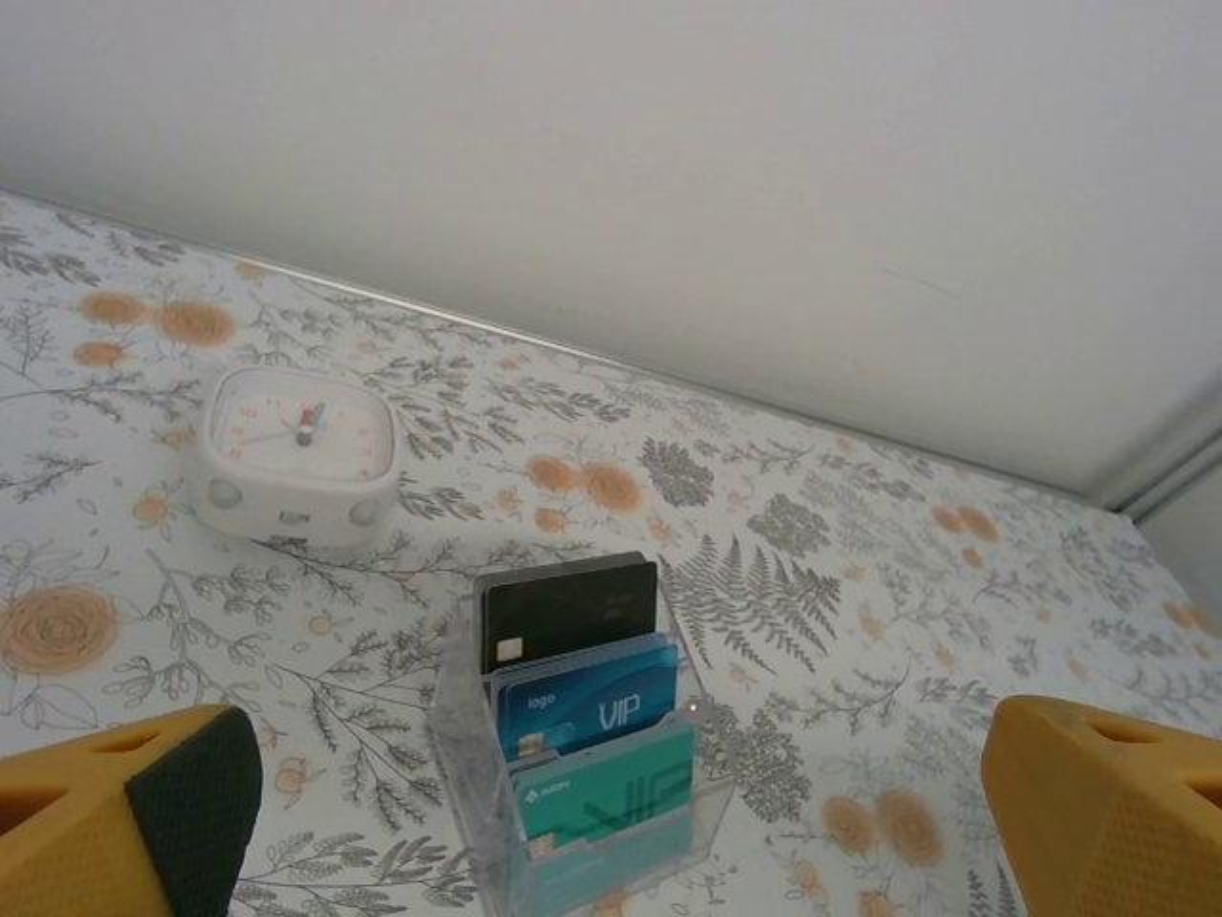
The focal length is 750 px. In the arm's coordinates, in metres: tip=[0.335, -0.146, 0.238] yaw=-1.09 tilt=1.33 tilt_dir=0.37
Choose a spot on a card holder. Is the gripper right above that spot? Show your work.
Card holder: at (524, 879)
Where the gripper would land: below the image
Gap right in the image ≈ 0.051 m
Gap up in the image ≈ 0.058 m
Image right, in the arm's axes = (cos(yaw), sin(yaw)) = (cos(-1.09), sin(-1.09)) = (0.462, -0.887)
Image up, in the arm's axes = (-sin(yaw), cos(yaw)) = (0.887, 0.462)
Move = gap right × image right + gap up × image up = 0.051 × (0.462, -0.887) + 0.058 × (0.887, 0.462) = (0.075, -0.018) m
New position = tip + move = (0.335, -0.146) + (0.075, -0.018) = (0.410, -0.164) m
Distance to move = √(0.075² + (-0.018)²) = 0.077 m
Lined up (within 0.02 m)? 0.077 ≥ 0.02, so no
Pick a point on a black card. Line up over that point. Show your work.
Black card: at (541, 612)
Where the gripper would land: below the image
Gap right in the image ≈ 0.037 m
Gap up in the image ≈ 0.148 m
Image right, in the arm's axes = (cos(yaw), sin(yaw)) = (cos(-1.09), sin(-1.09)) = (0.462, -0.887)
Image up, in the arm's axes = (-sin(yaw), cos(yaw)) = (0.887, 0.462)
Move = gap right × image right + gap up × image up = 0.037 × (0.462, -0.887) + 0.148 × (0.887, 0.462) = (0.148, 0.036) m
New position = tip + move = (0.335, -0.146) + (0.148, 0.036) = (0.483, -0.110) m
Distance to move = √(0.148² + 0.036²) = 0.152 m
Already lined up (within 0.02 m)? 0.152 ≥ 0.02, so no
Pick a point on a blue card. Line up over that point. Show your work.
Blue card: at (575, 702)
Where the gripper would land: below the image
Gap right in the image ≈ 0.059 m
Gap up in the image ≈ 0.119 m
Image right, in the arm's axes = (cos(yaw), sin(yaw)) = (cos(-1.09), sin(-1.09)) = (0.462, -0.887)
Image up, in the arm's axes = (-sin(yaw), cos(yaw)) = (0.887, 0.462)
Move = gap right × image right + gap up × image up = 0.059 × (0.462, -0.887) + 0.119 × (0.887, 0.462) = (0.133, 0.003) m
New position = tip + move = (0.335, -0.146) + (0.133, 0.003) = (0.468, -0.143) m
Distance to move = √(0.133² + 0.003²) = 0.133 m
Already lined up (within 0.02 m)? 0.133 ≥ 0.02, so no
